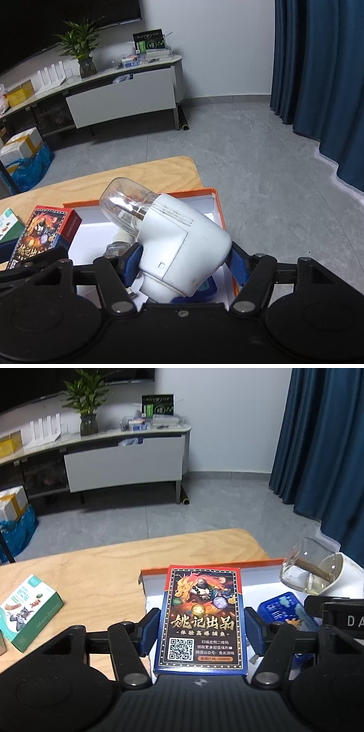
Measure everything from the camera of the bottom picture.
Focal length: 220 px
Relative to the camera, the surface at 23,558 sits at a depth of 91.4 cm.
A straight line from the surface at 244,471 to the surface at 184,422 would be 61.0 cm long.
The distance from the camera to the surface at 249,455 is 152.7 cm.
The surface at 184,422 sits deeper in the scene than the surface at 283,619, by 108.3 cm.
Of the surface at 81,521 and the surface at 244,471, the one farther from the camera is the surface at 244,471.
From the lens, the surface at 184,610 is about 14.5 cm away.
